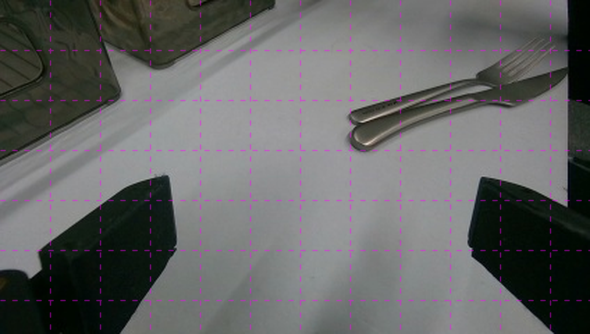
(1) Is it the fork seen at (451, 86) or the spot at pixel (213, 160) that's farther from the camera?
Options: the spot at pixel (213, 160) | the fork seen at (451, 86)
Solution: the fork seen at (451, 86)
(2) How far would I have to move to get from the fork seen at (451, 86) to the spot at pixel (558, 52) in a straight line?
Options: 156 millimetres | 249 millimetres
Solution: 156 millimetres
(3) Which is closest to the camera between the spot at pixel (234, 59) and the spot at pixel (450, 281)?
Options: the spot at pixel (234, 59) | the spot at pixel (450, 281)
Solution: the spot at pixel (450, 281)
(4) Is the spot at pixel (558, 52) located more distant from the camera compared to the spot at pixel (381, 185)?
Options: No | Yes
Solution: Yes
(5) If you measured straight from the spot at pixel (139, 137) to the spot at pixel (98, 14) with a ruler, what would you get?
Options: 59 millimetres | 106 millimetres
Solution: 106 millimetres
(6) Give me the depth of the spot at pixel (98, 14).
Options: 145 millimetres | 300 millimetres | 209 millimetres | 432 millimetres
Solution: 209 millimetres
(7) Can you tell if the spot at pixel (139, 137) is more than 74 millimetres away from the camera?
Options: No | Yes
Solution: Yes
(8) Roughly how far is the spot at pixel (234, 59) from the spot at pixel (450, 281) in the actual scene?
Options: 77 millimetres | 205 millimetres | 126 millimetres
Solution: 205 millimetres
